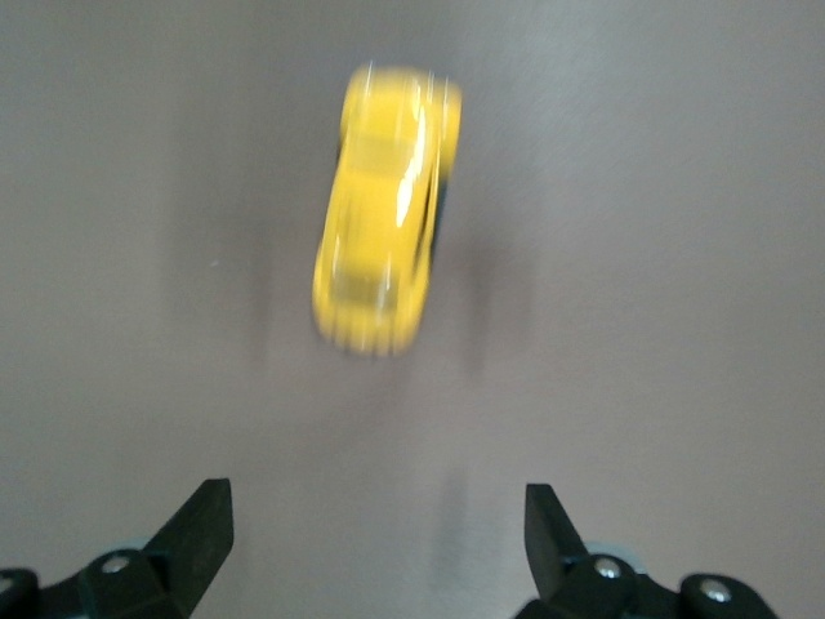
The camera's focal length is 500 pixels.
the yellow beetle car at (x=383, y=209) depth along approach from the fingertips ... 0.5 centimeters
EE-frame vertical error the yellow beetle car at (x=383, y=209) ... 9.2 centimeters up
